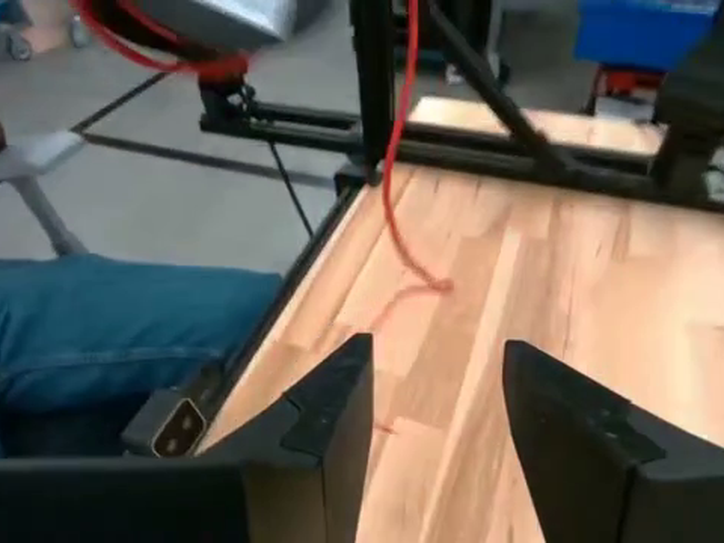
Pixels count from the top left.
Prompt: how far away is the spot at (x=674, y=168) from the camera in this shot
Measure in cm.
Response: Approximately 51.4 cm

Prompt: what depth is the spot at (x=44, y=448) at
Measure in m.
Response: Approximately 0.651 m

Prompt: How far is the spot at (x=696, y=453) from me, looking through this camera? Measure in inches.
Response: Approximately 2.2 in

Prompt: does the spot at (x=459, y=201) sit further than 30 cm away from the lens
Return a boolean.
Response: True

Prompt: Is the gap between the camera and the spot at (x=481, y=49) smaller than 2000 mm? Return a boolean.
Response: False

